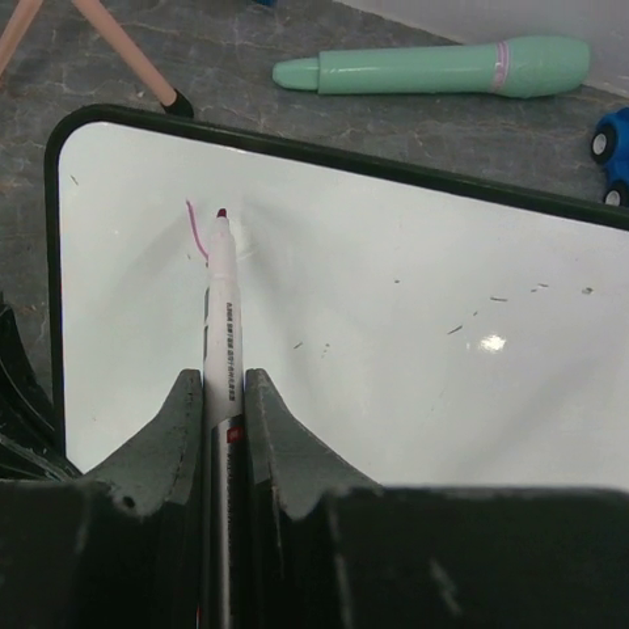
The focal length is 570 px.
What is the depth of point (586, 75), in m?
0.428
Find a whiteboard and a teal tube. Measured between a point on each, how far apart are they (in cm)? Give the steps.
Whiteboard: pixel (499, 343), depth: about 20.0 cm
Teal tube: pixel (523, 66), depth: about 42.5 cm
Gap across the image: about 23.6 cm
Depth gap = 42.5 - 20.0 = 22.5 cm
Total distance = sqrt(gap across the image^2 + depth gap^2) = sqrt(23.6^2 + 22.5^2) = 32.6 cm
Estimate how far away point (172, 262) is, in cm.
21.7
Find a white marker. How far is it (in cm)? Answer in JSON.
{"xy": [226, 566], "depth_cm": 8.7}
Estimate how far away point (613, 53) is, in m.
0.427
